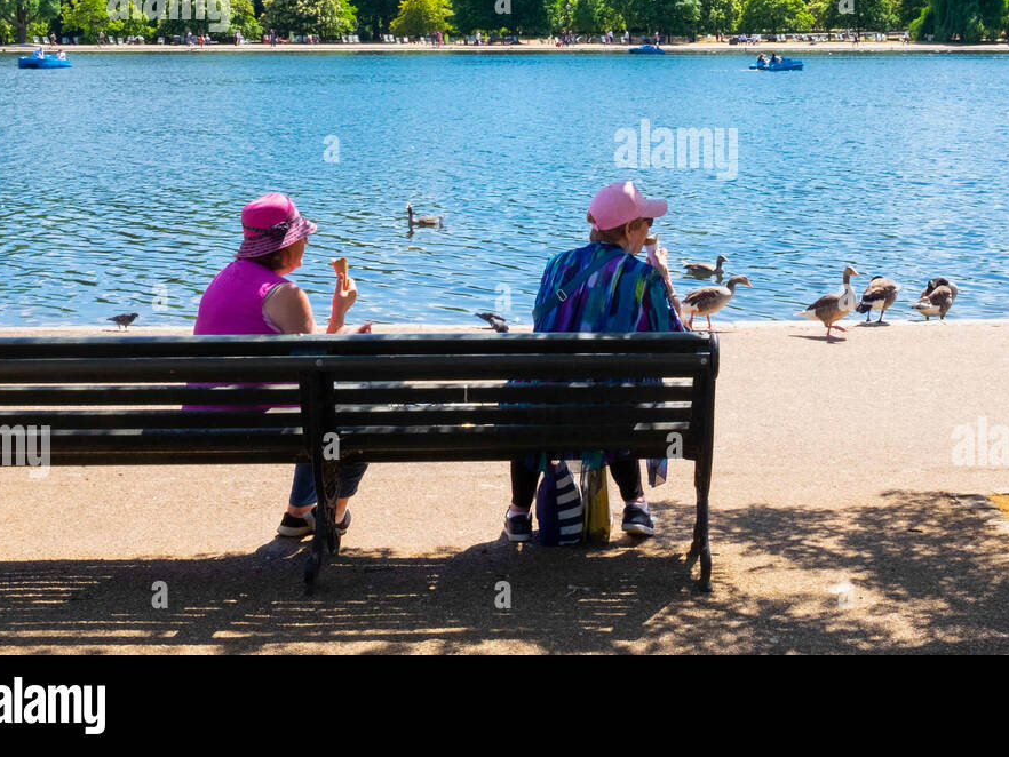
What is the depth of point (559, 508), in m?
5.945
